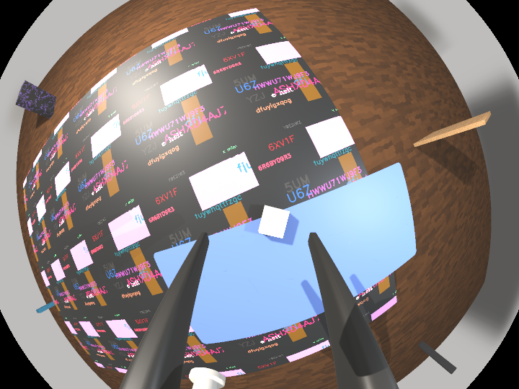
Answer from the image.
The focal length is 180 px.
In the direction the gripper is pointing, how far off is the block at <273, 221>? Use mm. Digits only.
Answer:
95
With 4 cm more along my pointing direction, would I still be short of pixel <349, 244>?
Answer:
yep
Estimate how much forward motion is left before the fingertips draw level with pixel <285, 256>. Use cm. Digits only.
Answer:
8.4
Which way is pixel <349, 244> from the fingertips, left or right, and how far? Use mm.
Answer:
159 to the right
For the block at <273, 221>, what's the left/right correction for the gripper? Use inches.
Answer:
0.8 to the right
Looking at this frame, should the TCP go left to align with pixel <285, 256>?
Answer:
nope
